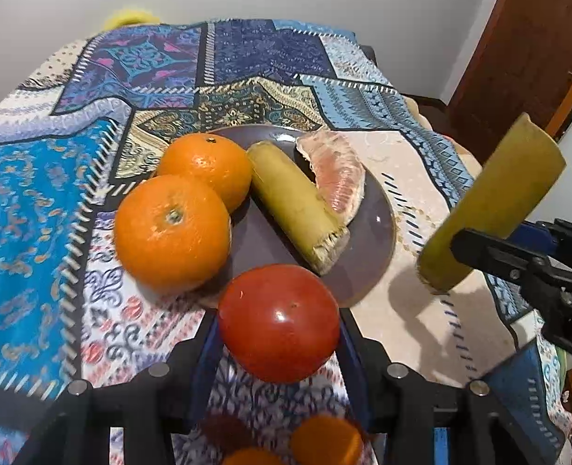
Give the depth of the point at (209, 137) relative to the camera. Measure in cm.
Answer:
18.2 cm.
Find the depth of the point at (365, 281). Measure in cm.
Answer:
17.8 cm.
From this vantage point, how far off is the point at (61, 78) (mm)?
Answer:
266 mm.
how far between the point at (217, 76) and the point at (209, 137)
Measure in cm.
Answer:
22.9 cm.
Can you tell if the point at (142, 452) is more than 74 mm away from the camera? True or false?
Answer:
False.
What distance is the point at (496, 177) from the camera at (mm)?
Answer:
108 mm.
